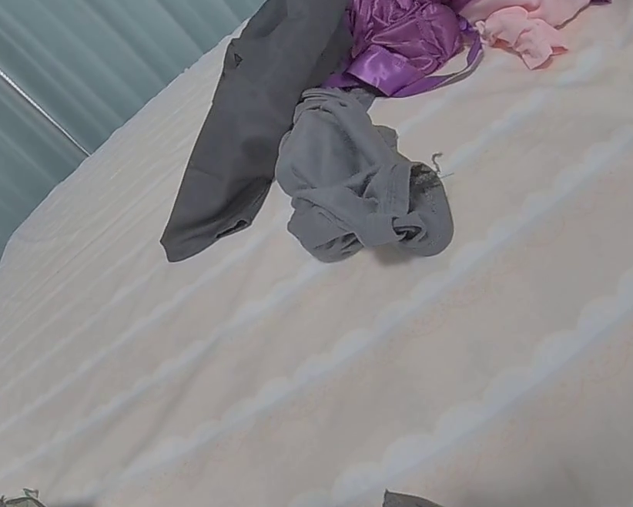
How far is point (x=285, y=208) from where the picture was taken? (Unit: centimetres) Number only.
37.1
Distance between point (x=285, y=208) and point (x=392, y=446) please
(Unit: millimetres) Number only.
235
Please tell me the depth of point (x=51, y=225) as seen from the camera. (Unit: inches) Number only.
32.7
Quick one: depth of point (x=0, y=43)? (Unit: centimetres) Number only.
99.6
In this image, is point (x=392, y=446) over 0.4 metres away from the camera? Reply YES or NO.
NO
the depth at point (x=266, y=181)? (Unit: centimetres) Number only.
40.3
